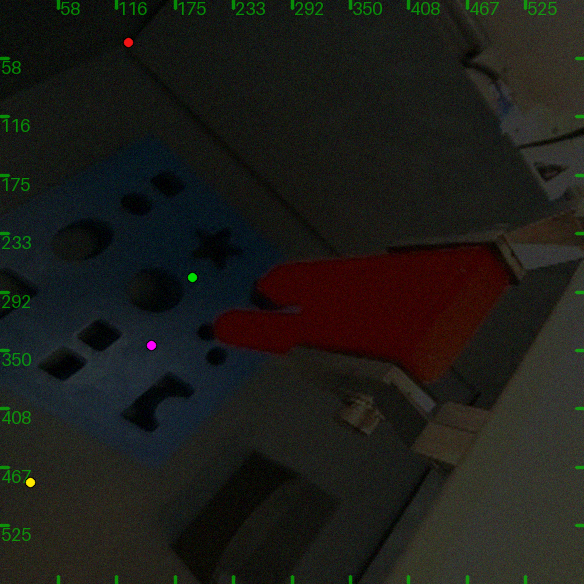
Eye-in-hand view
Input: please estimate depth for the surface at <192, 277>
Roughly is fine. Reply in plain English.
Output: Somewhere near 36 centimeters.
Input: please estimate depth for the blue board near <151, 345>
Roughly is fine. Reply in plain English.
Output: It's roughly 34 centimeters from the lens.
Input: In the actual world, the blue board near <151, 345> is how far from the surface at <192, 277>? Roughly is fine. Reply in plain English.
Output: Around 7 centimeters, point to point.
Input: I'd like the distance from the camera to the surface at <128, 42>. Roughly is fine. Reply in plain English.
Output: The surface at <128, 42> sits about 39 centimeters away.
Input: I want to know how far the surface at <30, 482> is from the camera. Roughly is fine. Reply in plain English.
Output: It's about 34 centimeters away.
